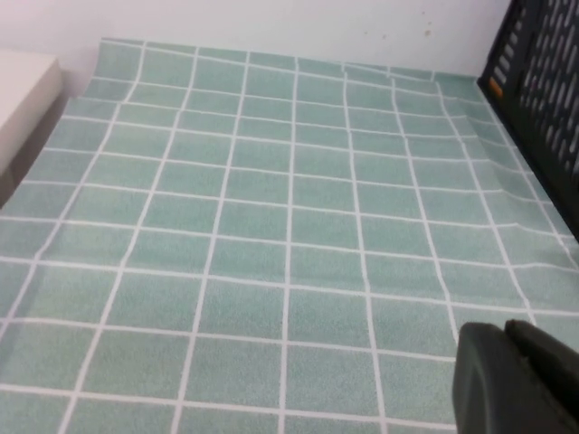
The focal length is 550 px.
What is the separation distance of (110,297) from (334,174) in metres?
0.20

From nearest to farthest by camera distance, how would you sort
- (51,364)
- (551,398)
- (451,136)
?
(551,398)
(51,364)
(451,136)

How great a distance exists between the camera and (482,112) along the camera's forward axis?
54.5 centimetres

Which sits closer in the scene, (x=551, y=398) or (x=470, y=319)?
(x=551, y=398)

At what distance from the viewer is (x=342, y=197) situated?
408mm

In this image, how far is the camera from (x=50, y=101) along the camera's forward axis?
1.748 feet

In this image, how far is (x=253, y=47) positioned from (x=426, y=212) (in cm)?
27.1

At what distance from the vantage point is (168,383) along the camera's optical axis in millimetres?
274

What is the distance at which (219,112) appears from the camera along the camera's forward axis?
482mm

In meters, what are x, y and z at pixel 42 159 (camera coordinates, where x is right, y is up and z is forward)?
(-0.181, 0.046, 0.404)

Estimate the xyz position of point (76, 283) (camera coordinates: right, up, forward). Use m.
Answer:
(-0.123, -0.035, 0.317)

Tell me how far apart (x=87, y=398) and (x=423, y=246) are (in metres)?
0.23

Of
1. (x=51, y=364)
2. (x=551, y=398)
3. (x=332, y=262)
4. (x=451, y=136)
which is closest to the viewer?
(x=551, y=398)

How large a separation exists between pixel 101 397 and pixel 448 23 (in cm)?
48.2

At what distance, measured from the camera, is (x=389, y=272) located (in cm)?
35.3

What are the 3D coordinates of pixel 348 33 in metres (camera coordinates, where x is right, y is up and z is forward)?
(0.058, 0.192, 0.562)

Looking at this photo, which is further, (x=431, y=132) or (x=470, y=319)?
(x=431, y=132)

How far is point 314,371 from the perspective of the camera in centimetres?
29.0

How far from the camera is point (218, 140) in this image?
1.473 feet

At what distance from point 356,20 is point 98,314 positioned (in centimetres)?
39.5

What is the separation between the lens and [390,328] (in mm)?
317

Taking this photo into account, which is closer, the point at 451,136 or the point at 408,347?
the point at 408,347

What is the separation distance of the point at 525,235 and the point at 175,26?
1.236 feet
